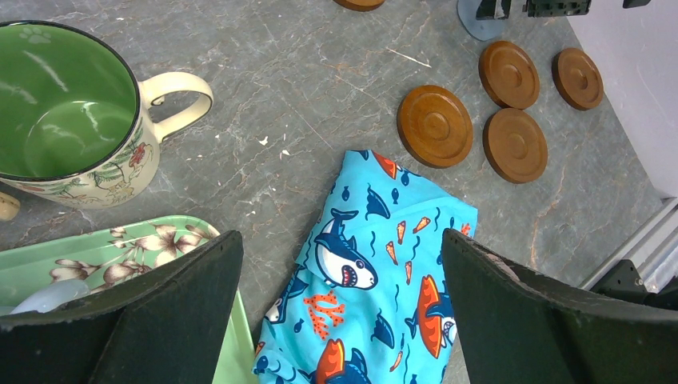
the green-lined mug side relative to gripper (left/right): Left
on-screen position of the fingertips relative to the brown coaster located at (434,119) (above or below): Below
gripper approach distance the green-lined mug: 15 centimeters
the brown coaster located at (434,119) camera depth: 44 centimeters
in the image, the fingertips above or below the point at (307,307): Above
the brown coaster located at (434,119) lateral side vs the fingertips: Right
